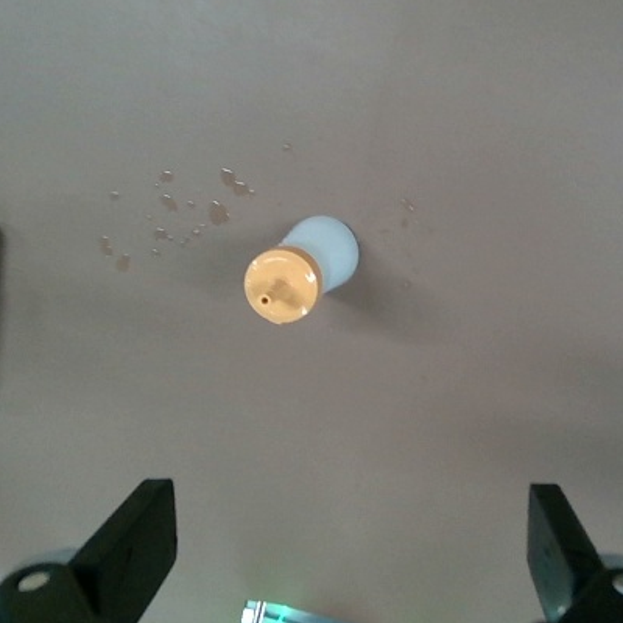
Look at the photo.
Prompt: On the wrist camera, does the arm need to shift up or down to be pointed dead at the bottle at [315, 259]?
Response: up

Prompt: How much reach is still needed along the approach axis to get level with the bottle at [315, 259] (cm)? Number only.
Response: 29.6

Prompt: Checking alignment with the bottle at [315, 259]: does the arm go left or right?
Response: left

